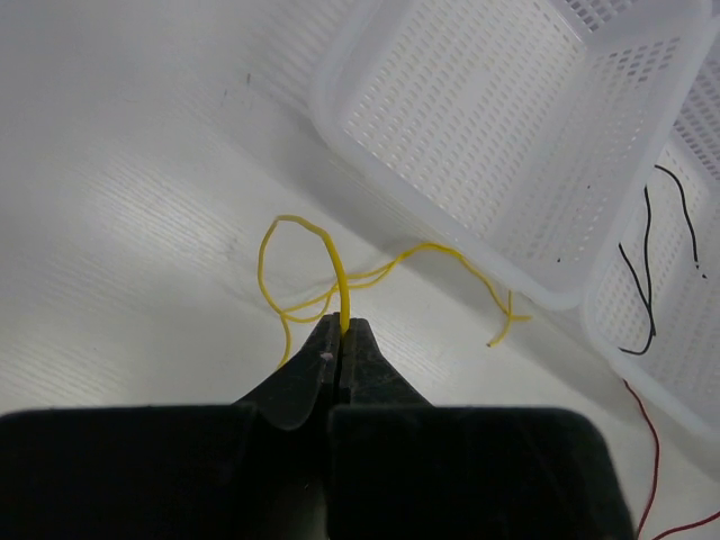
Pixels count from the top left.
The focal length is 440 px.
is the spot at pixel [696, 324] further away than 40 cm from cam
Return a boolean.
True

